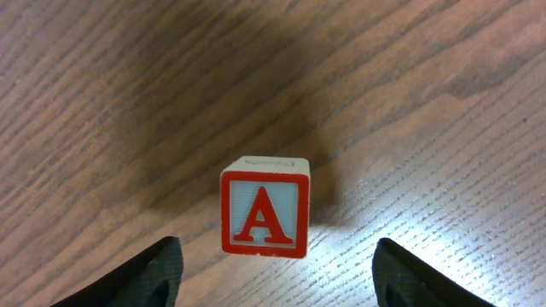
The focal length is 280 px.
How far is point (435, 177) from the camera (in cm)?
11.5
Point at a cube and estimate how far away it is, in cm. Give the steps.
Position in the image: (264, 182)
Edge pixels: (221, 204), (308, 208)
Span in pixels = √((308 - 221)² + (208 - 204)²) = 87 px
Physical span ≈ 2.9 cm
Depth = focal length · physical span / span in pixels = 280 · 2.9 / 87 = 9.3 cm
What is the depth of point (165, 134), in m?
0.123
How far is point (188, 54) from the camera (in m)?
0.117
